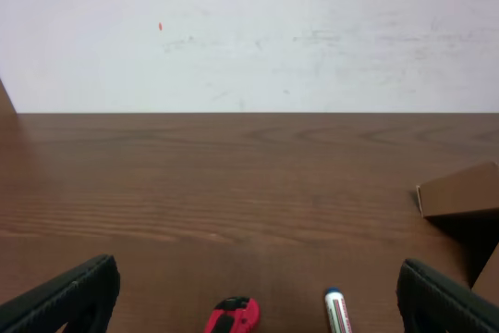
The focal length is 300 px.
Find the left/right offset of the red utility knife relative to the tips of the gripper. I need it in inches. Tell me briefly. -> For the red utility knife: 0.6 inches left.
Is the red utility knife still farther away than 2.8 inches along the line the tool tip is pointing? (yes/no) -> Yes
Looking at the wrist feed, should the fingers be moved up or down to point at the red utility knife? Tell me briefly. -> Down, in its own frame.
